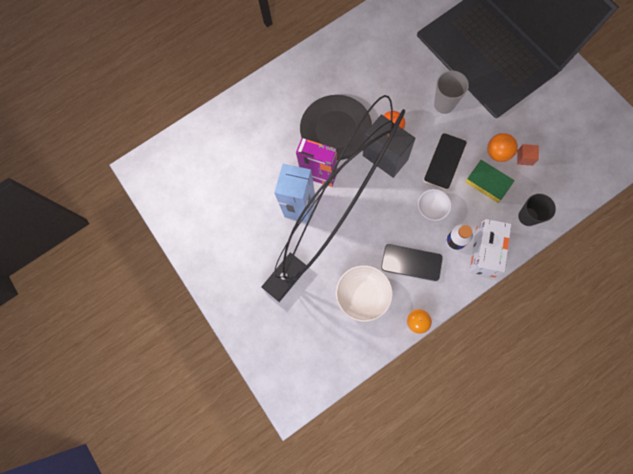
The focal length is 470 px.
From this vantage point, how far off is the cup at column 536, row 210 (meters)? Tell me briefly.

1.22 m, roughly.

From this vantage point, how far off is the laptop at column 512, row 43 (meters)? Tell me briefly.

1.33 m, roughly.

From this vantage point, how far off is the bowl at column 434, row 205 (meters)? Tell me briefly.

1.24 m, roughly.

